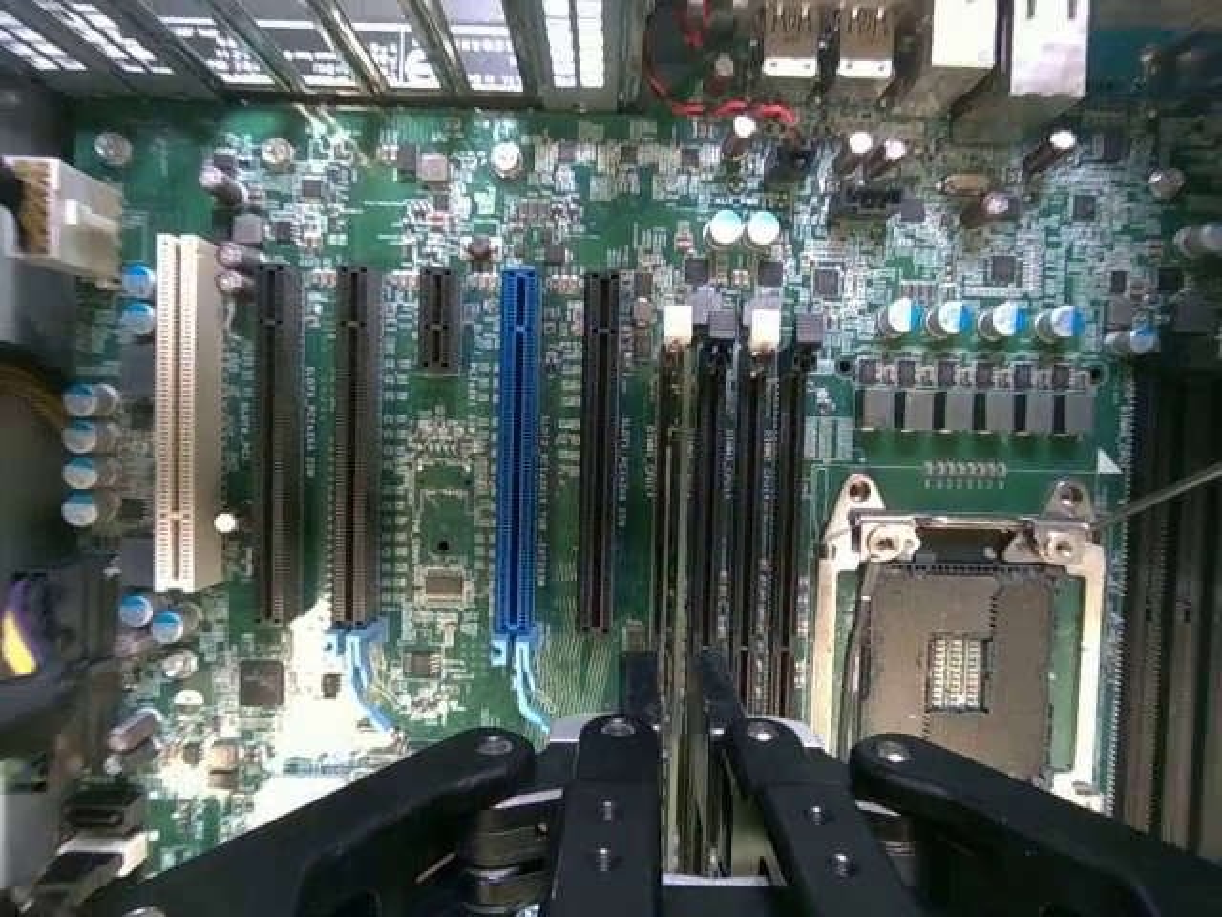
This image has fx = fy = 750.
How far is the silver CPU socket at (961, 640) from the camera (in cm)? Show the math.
Physical size ≈ 7.6 cm
Edges: (813, 636), (1100, 644)
Apparent size = sqrt((1100 - 813)^2 + (644 - 636)^2) = 287 px
Distance from the camera = focal length * physical size / apparent size = 750 * 7.6 / 287 = 19.9 cm
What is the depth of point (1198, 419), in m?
0.191
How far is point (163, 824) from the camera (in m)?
0.194
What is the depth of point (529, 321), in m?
0.183
